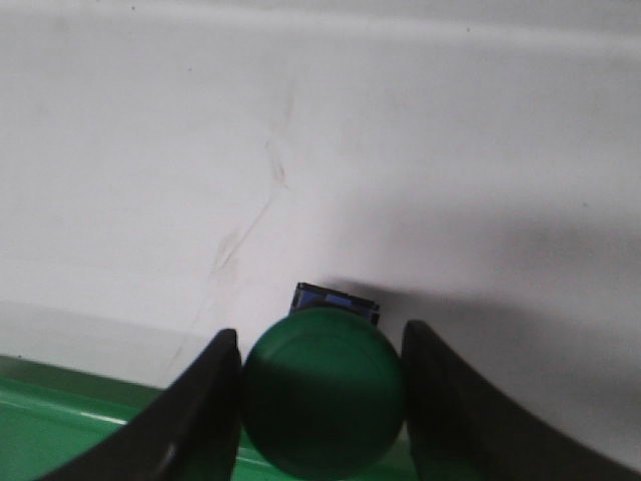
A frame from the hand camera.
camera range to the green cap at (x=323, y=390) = 0.103 m.
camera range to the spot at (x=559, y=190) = 0.196 m.
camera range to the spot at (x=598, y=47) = 0.197 m.
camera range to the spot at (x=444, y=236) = 0.201 m.
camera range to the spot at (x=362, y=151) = 0.208 m.
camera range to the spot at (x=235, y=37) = 0.219 m.
